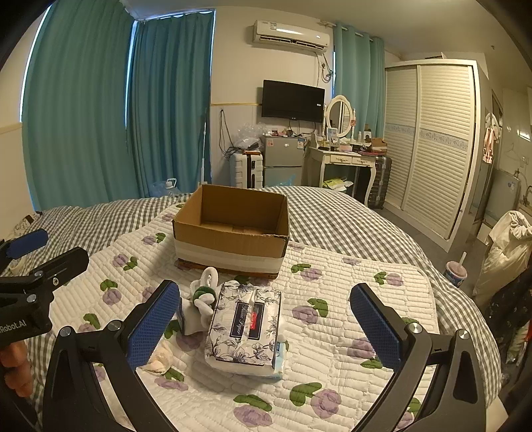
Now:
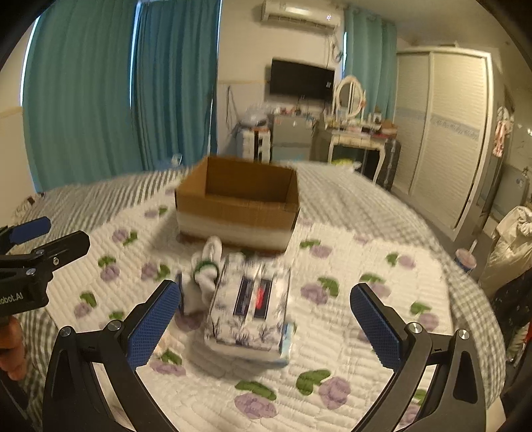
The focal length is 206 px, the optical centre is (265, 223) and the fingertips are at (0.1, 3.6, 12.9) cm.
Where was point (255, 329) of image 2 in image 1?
[250, 348]
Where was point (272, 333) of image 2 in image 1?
[265, 350]
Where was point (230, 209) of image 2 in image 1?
[225, 236]
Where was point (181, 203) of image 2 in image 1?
[179, 231]
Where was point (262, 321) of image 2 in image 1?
[256, 341]
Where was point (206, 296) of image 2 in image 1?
[205, 319]
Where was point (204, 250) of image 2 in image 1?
[202, 278]
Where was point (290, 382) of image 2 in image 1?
[284, 395]
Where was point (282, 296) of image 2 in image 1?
[274, 317]
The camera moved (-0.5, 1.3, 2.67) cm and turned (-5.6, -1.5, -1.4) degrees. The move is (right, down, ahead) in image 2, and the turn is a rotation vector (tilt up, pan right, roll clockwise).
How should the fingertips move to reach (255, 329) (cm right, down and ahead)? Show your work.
Match in image 1: (250, 348)
Lens distortion: too large to triangulate
Depth by eye ~ 19.2 cm
Right of the camera ~ -1.0 cm
Down from the camera ~ 11.0 cm
Offset = (right, down, depth) - fingertips = (-1.0, 11.0, 19.2) - (0.1, 3.6, 12.9) = (-1.1, 7.4, 6.3) cm
If I closed now, would that point be between the fingertips? no
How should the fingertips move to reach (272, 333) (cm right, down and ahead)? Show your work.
Match in image 1: (265, 350)
Lens distortion: too large to triangulate
Depth by eye ~ 19.1 cm
Right of the camera ~ 0.7 cm
Down from the camera ~ 11.4 cm
Offset = (right, down, depth) - fingertips = (0.7, 11.4, 19.1) - (0.1, 3.6, 12.9) = (0.6, 7.8, 6.2) cm
If I closed now, would that point be between the fingertips? no
